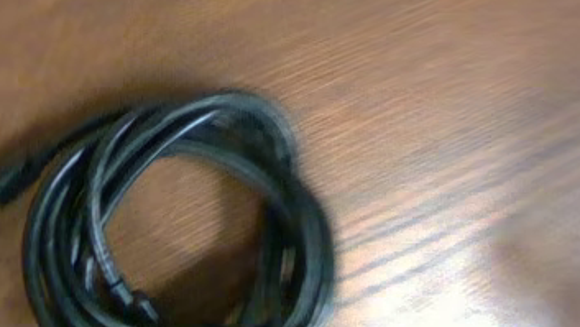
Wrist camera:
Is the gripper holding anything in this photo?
No gripper is visible, and nothing is seen being held.
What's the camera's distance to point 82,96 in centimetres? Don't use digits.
twenty-one centimetres
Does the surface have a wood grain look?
Yes, the surface has a wood grain look.
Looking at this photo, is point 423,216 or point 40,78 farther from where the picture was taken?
point 423,216
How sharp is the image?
Blurry and soft
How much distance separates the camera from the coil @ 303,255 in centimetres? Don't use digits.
twenty-one centimetres
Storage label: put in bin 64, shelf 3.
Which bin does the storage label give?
Bin 64
